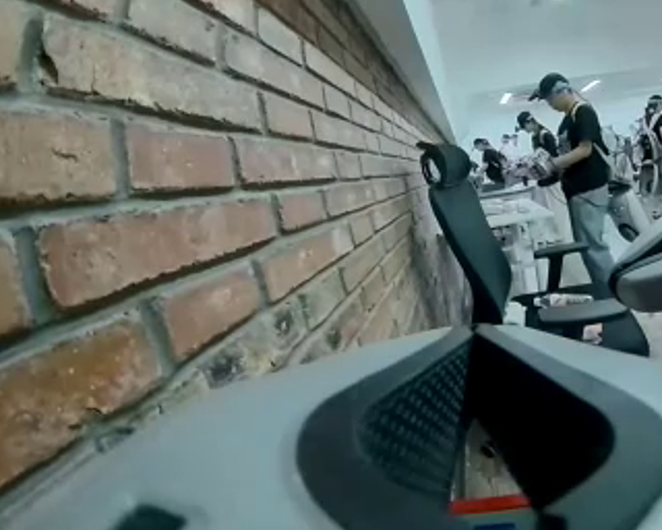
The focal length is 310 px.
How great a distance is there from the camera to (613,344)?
0.669 m

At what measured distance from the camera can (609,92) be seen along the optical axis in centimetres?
290.2

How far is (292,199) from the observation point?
404mm

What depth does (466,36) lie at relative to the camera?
2.985 metres

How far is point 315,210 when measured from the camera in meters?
0.453

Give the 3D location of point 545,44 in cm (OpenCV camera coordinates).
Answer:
(253.3, -275.5, 260.3)

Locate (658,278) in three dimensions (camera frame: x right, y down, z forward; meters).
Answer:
(0.156, 0.020, 0.101)

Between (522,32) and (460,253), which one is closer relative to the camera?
(460,253)

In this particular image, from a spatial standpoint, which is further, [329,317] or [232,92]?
[329,317]

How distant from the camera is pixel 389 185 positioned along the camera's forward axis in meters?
0.827

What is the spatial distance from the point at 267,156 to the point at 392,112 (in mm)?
741

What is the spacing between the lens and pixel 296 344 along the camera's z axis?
379mm

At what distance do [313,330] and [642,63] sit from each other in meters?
5.025

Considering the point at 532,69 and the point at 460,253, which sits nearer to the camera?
the point at 460,253

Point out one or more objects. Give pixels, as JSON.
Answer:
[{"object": "red box", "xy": [491, 504]}]

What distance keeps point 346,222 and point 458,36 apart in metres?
4.012

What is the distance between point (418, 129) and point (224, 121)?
1.414 meters

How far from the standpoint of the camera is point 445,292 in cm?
144.8
